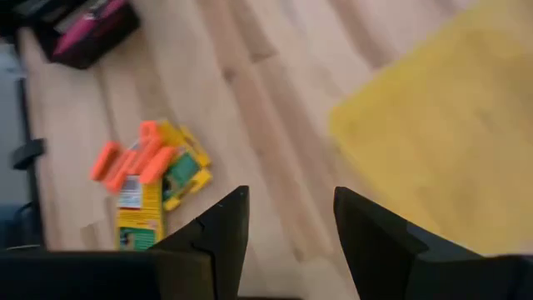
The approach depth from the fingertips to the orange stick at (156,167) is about 19.8 centimetres.
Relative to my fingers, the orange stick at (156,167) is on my left.
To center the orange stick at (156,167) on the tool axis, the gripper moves 14.3 centimetres to the left and 7.6 centimetres down.
